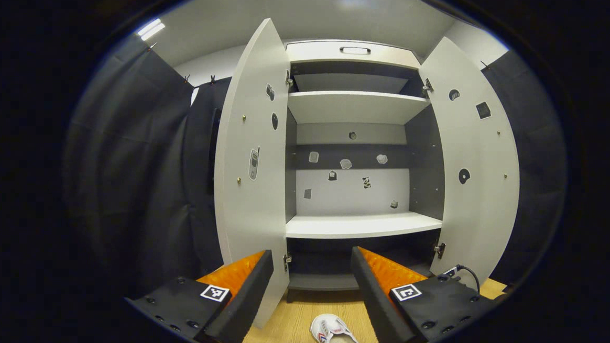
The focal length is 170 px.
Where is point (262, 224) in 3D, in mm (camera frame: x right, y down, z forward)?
(-76, 106, 277)

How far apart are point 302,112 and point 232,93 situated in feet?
1.528

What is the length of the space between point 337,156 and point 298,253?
0.506 metres

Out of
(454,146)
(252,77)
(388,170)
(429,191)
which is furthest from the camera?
(388,170)

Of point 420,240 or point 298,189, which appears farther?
point 298,189

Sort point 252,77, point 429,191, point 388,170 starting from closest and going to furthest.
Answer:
point 252,77
point 429,191
point 388,170

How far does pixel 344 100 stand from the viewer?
510 mm

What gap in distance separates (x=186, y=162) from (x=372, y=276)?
1.090m

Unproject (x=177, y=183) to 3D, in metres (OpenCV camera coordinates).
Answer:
(-0.744, 0.072, 0.773)

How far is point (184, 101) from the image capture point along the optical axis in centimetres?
80.1

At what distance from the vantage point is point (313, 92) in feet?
1.600

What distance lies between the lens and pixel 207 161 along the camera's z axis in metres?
0.950

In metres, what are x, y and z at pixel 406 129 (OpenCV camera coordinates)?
(0.473, -0.229, 0.661)

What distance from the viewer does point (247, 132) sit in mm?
237

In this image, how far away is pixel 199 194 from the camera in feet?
2.939

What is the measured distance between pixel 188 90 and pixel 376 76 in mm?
1142

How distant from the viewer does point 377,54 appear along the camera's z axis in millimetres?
439

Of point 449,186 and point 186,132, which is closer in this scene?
point 449,186

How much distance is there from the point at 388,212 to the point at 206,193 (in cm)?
104.4

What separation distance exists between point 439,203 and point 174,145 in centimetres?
128.6

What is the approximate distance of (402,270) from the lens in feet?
0.281

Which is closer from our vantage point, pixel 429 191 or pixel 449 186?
pixel 449 186

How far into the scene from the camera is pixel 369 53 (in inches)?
17.50
